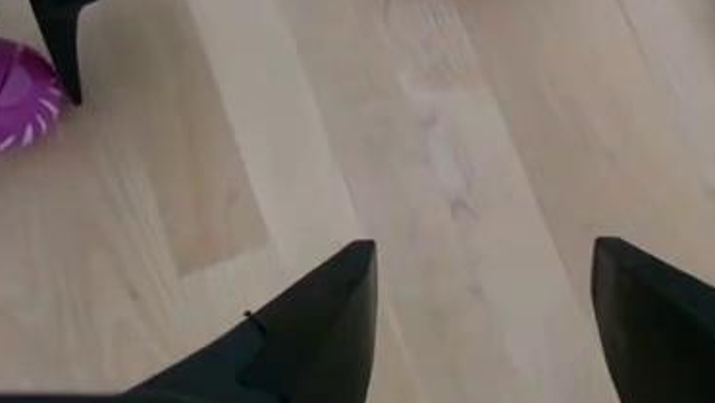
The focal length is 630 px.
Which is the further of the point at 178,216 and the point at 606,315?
the point at 178,216

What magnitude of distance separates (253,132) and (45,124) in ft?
0.323

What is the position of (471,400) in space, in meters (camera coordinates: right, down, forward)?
(0.058, 0.100, 0.317)

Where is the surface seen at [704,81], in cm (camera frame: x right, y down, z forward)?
(20.4, -7.0, 34.2)

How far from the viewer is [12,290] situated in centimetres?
32.4

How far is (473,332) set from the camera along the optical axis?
0.322 m

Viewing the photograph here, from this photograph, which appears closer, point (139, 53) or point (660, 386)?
point (660, 386)

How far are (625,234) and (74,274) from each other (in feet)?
0.937

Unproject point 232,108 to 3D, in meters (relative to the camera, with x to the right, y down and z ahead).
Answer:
(-0.065, -0.050, 0.337)

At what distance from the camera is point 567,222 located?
1.083ft

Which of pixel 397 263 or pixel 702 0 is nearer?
pixel 397 263

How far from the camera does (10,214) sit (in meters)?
0.329

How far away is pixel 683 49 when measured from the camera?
1.131 feet

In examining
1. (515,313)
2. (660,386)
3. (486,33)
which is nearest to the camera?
(660,386)

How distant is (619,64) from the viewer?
13.51 inches

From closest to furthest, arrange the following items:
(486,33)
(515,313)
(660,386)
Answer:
1. (660,386)
2. (515,313)
3. (486,33)

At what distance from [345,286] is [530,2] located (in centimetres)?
30.9

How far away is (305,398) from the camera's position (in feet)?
0.222

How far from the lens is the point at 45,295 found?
32.3 cm

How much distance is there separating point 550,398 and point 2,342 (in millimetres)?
269

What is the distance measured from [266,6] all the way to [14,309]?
19.8 cm

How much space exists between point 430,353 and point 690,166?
7.09 inches

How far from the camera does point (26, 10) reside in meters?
0.345
